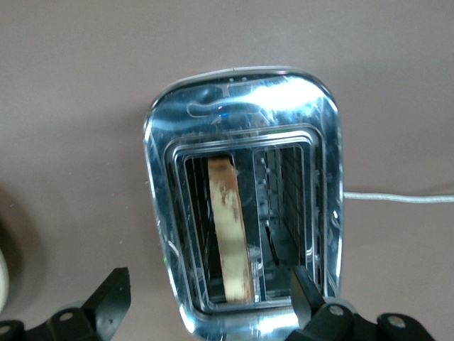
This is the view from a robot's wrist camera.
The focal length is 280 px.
Figure out whether the toast near [230, 226] lies left or right of the hand. Reply in plain English.
Aligning the TCP with the toast near [230, 226] requires a shift to the right.
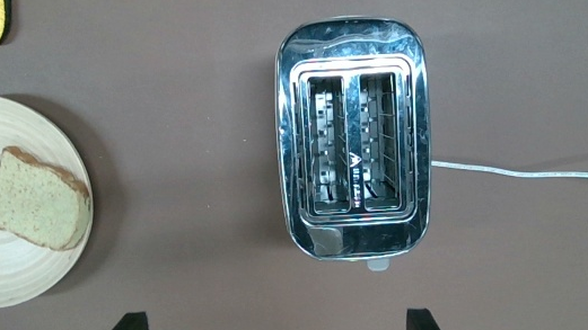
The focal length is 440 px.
Figure out whether the toaster near [357, 151] lies left or right of the hand. Reply in plain English.
Aligning the TCP with the toaster near [357, 151] requires a shift to the right.
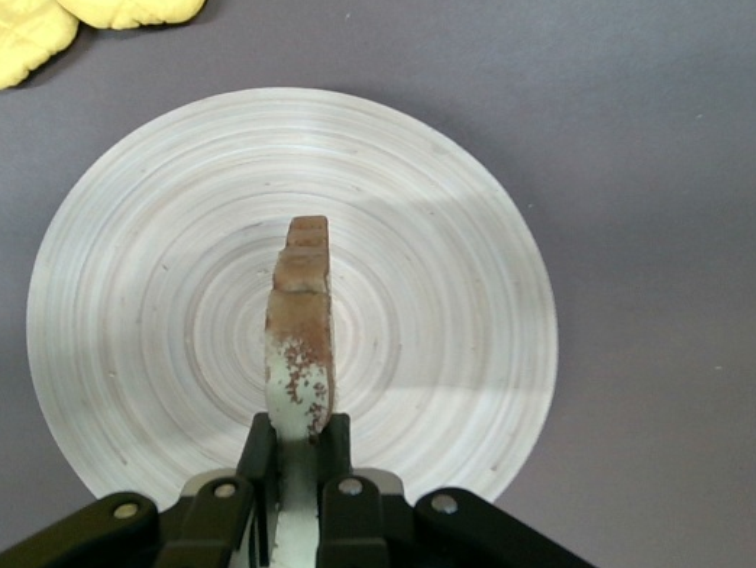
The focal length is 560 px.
Figure out whether the plate near [133, 310] lies left or right of the hand. Reply in plain English.
Aligning the TCP with the plate near [133, 310] requires a shift to the left.
